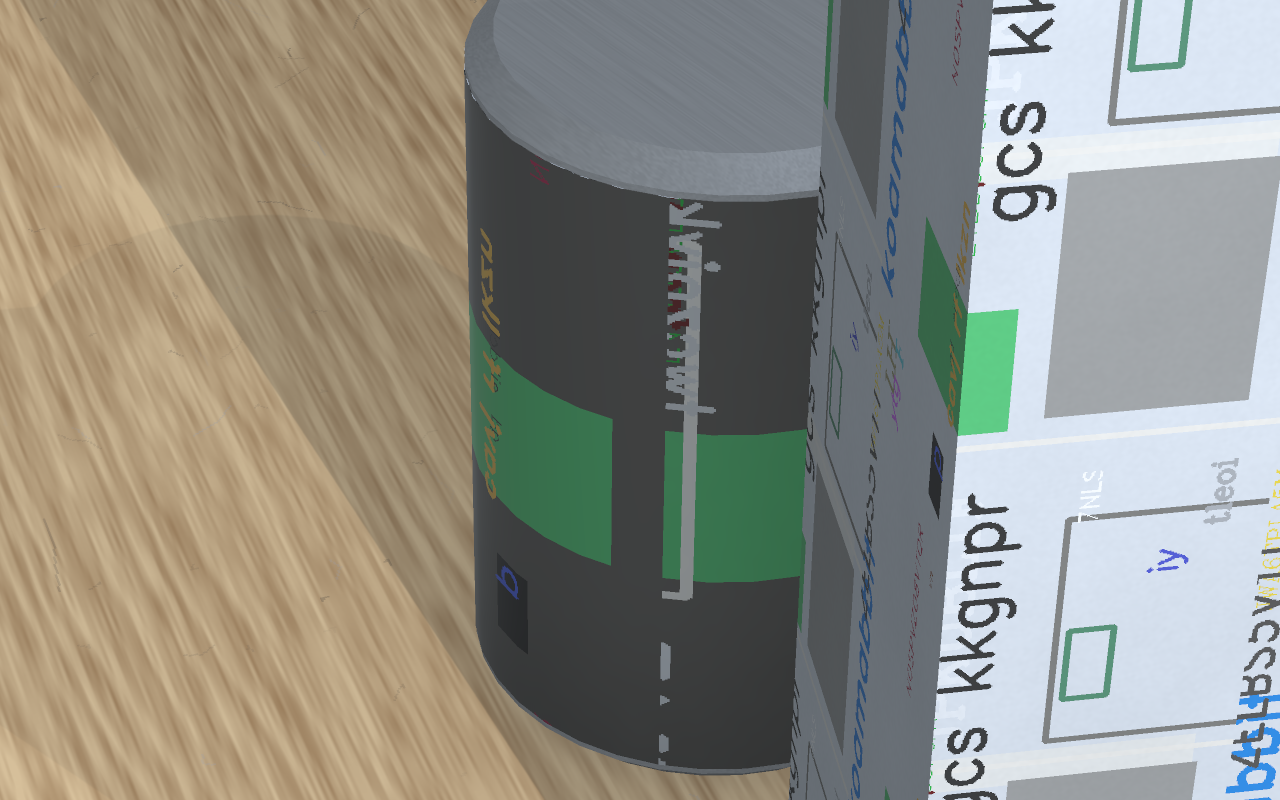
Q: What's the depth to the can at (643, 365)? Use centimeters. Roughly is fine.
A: about 48 centimeters
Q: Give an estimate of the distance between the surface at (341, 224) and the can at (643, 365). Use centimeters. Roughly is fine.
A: about 18 centimeters
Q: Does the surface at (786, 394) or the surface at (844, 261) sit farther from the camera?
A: the surface at (786, 394)
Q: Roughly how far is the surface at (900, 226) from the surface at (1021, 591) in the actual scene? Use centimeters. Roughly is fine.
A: about 4 centimeters
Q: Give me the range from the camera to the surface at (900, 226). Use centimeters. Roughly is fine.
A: about 38 centimeters
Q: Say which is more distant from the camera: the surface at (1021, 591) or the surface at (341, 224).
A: the surface at (341, 224)
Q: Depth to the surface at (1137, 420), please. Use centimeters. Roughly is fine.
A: about 36 centimeters
